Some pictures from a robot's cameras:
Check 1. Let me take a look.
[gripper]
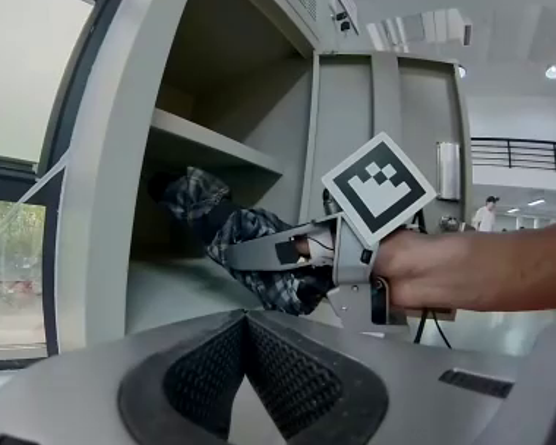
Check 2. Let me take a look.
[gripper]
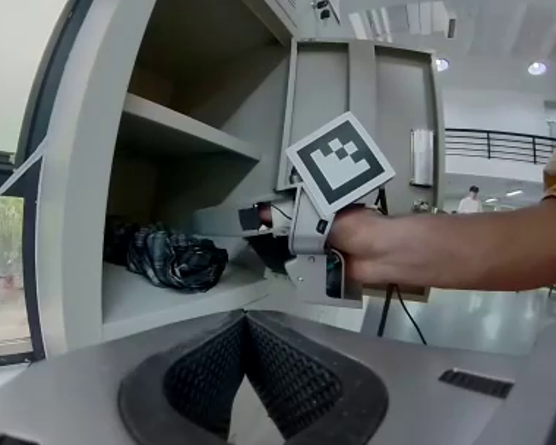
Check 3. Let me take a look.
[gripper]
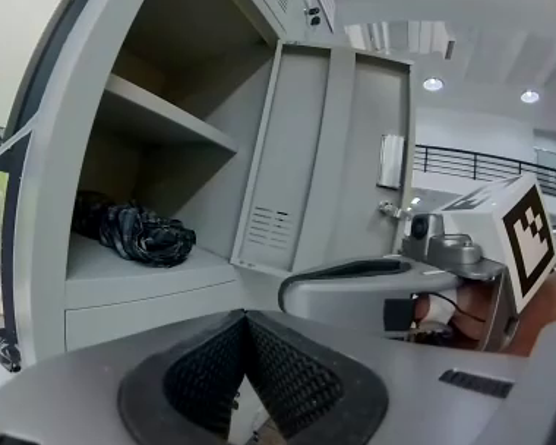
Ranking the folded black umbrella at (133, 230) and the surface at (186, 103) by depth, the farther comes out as the surface at (186, 103).
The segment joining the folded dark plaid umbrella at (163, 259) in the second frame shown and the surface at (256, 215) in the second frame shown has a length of 12.9 cm.
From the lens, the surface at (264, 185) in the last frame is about 36.6 cm away.
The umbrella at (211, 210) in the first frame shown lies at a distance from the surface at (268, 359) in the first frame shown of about 17.1 cm.
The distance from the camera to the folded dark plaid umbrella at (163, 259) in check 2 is 23.2 cm.
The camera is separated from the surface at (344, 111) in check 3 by 34.1 cm.
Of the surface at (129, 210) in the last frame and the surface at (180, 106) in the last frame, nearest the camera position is the surface at (129, 210) in the last frame.
